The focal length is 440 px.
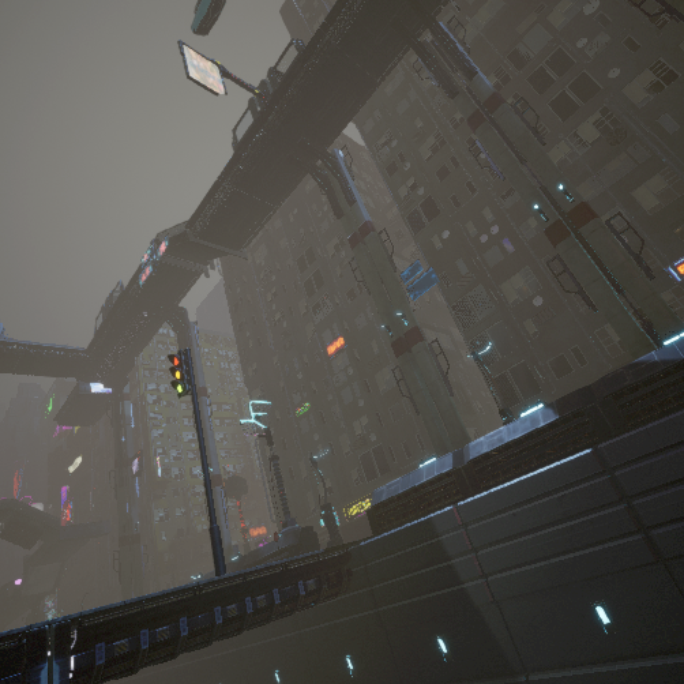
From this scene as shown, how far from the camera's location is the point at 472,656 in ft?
55.5

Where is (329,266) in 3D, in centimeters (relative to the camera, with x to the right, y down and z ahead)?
(-130, -738, 4238)

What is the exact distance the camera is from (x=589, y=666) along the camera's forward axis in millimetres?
14275

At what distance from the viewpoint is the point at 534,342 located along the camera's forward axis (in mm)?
27857

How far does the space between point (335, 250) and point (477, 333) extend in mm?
19046

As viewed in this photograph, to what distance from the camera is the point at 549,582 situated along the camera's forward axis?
15.2m

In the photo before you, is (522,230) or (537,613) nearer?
(537,613)

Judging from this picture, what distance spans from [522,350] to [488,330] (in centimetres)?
272

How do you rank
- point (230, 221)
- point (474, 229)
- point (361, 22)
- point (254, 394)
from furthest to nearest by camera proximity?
point (254, 394) → point (230, 221) → point (474, 229) → point (361, 22)

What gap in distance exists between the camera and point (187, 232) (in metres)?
36.4

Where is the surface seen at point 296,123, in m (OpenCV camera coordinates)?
(-3.20, -15.21, 30.22)

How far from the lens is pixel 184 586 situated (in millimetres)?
15276

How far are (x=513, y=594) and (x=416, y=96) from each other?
122 feet

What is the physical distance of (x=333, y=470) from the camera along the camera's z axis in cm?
3688

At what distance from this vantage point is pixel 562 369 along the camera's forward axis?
87.3ft

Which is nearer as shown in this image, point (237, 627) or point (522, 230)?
point (237, 627)

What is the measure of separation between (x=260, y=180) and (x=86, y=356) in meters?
32.9

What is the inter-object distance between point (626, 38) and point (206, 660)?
4762cm

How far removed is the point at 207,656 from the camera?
29.2 m

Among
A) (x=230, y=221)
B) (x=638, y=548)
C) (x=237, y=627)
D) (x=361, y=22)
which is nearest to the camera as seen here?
(x=638, y=548)

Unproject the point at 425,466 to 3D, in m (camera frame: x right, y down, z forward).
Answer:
(3.93, 5.86, 20.57)

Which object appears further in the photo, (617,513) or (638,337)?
(638,337)

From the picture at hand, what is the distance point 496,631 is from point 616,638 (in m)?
4.15
